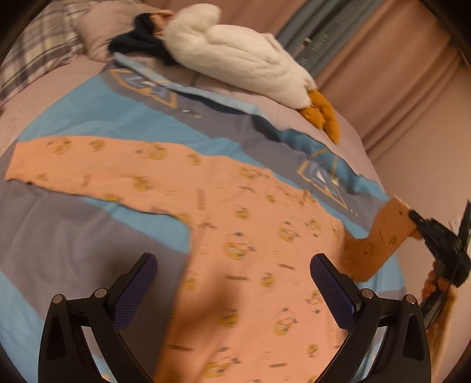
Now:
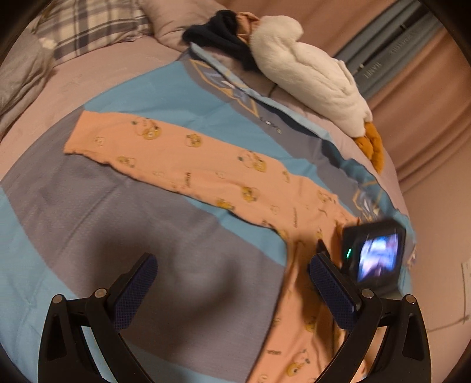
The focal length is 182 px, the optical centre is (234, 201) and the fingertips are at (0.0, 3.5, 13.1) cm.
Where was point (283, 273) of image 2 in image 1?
[183, 261]
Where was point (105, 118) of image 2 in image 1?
[31, 144]
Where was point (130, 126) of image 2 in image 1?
[48, 147]
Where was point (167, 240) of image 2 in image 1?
[67, 237]
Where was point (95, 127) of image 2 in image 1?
[24, 154]
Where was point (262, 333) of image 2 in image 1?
[158, 328]
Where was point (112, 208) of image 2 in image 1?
[33, 216]
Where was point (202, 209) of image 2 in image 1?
[95, 206]
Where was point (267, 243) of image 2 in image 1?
[163, 230]
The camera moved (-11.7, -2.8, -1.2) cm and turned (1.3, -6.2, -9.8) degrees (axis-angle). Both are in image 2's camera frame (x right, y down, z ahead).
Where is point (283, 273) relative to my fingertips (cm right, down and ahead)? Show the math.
In image 1: (183, 261)
Lens distortion: too large to triangulate
Depth by eye ≈ 22.7 cm
Right of the camera ≈ 6.5 cm
Down from the camera ≈ 9.7 cm
Offset = (right, down, depth) - fingertips = (6.5, 9.7, 22.7) - (0.0, 3.5, 13.1) = (6.5, 6.2, 9.6) cm
Between the fingers? no
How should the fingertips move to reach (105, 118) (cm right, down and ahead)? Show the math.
In image 1: (31, 144)
Lens distortion: too large to triangulate
Depth by eye ≈ 18.9 cm
Right of the camera ≈ -18.4 cm
Down from the camera ≈ -11.9 cm
Offset = (right, down, depth) - fingertips = (-18.4, -11.9, 18.9) - (0.0, 3.5, 13.1) = (-18.4, -15.4, 5.8) cm
Between the fingers? no
